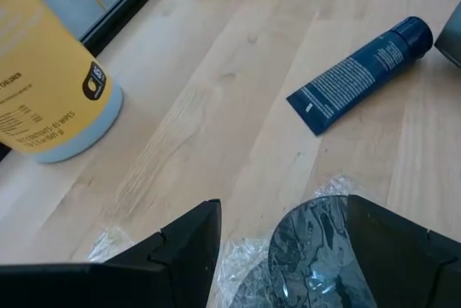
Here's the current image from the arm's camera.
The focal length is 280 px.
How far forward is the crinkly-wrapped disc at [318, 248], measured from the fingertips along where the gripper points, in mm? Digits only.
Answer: 17
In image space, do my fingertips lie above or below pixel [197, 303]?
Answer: above
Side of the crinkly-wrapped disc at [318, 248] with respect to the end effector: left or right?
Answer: right
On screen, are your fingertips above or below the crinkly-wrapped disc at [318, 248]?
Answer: above
